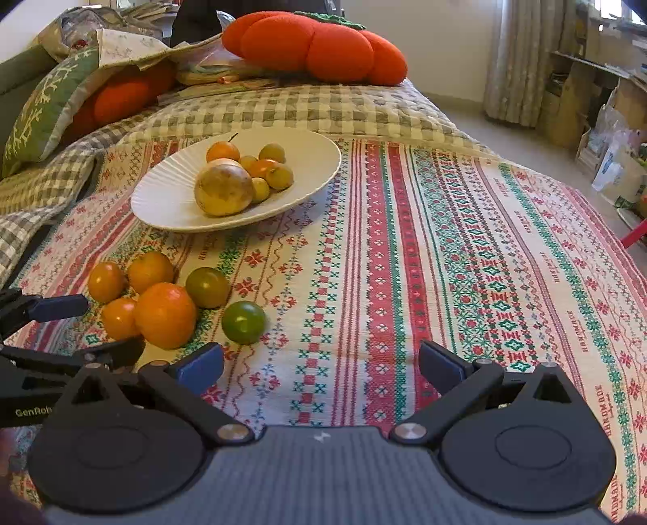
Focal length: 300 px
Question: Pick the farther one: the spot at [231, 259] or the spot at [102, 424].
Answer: The spot at [231, 259]

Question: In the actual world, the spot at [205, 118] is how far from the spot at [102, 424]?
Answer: Approx. 17 inches

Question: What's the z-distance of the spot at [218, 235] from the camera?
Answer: Approx. 10 inches

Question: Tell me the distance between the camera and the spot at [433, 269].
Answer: Approx. 9 inches

